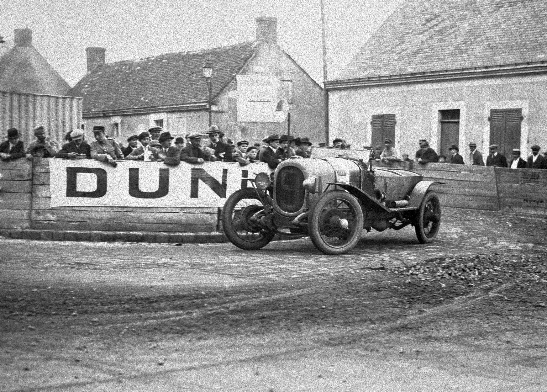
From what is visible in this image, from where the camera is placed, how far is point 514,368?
5363mm

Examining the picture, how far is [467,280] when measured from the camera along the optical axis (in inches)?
342

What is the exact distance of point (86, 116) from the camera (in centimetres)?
3981

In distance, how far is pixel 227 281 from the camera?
26.8ft

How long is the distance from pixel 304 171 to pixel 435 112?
16236 mm

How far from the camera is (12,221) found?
39.1 ft

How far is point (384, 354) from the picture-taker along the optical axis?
5549 millimetres

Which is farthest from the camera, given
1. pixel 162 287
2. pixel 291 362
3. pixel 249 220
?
pixel 249 220

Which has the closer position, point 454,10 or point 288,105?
point 454,10

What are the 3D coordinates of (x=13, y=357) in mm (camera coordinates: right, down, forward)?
(-1675, 1040, 5052)

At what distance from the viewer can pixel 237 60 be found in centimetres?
3579

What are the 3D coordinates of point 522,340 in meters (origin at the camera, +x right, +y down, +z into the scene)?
(1.94, 1.13, 6.12)

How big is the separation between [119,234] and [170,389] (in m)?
7.55

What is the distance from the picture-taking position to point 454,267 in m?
9.52

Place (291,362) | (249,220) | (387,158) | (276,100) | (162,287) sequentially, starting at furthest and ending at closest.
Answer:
1. (276,100)
2. (387,158)
3. (249,220)
4. (162,287)
5. (291,362)

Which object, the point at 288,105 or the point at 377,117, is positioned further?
the point at 288,105

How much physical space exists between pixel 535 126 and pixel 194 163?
47.0 feet

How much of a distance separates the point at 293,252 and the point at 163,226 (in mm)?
2478

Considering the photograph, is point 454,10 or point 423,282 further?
point 454,10

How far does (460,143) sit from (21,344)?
2203cm

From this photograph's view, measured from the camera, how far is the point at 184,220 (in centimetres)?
1250

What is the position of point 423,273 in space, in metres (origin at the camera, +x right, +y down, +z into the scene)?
(1.72, 0.89, 9.01)

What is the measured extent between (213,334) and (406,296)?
2.49 m
